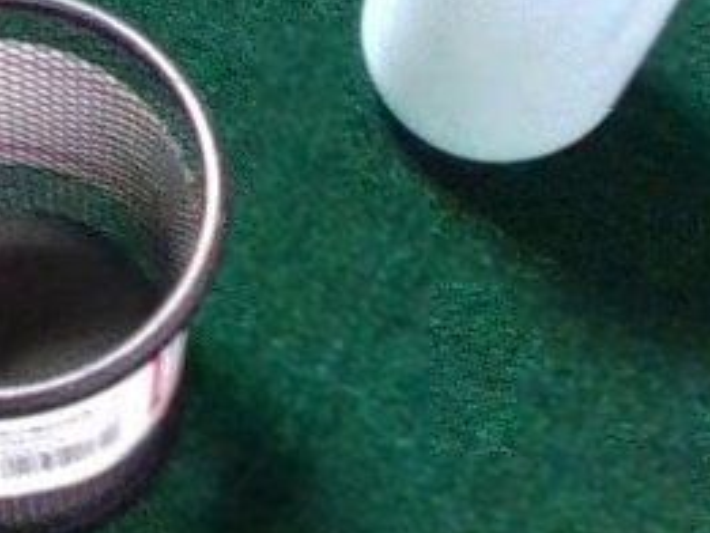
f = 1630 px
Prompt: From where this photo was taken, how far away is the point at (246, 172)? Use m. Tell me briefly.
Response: In camera coordinates, the point at (246, 172) has a depth of 0.413 m.

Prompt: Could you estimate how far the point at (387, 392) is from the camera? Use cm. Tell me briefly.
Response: The distance between the lens and the point at (387, 392) is 39.3 cm.

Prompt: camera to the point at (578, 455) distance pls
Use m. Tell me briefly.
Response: The point at (578, 455) lies at roughly 0.394 m from the camera.

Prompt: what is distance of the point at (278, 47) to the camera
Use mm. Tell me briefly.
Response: Seen from the camera, the point at (278, 47) lies at a depth of 431 mm.

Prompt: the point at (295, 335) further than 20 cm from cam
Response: yes

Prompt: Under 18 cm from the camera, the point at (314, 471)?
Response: no

